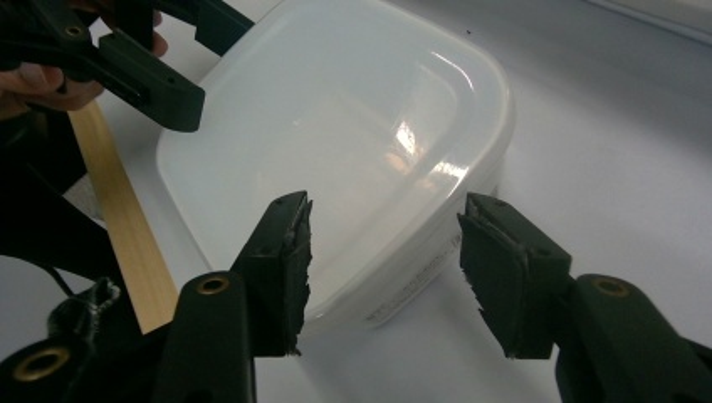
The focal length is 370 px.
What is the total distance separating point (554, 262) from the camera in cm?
6.7

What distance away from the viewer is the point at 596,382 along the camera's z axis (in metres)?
0.057

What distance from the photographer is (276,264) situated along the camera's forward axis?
0.070 metres

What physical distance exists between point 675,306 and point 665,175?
0.050 metres

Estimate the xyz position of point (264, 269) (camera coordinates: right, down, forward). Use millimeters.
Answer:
(-17, 13, 70)

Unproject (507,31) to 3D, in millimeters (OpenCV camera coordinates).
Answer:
(80, -90, 191)

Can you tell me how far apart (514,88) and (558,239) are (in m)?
0.077

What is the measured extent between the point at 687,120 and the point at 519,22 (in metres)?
0.089

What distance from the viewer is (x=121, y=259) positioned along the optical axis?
0.263m

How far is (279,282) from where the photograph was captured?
7.0cm

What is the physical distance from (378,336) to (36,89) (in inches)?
7.73

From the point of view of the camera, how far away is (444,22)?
210 mm

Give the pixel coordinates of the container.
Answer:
(336, 126)

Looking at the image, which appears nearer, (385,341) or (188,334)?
(188,334)

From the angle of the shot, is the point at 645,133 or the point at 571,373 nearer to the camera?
the point at 571,373

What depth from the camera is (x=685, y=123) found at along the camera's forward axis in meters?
0.145

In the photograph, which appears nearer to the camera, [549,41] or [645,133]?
[645,133]

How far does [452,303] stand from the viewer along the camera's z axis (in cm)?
15.3
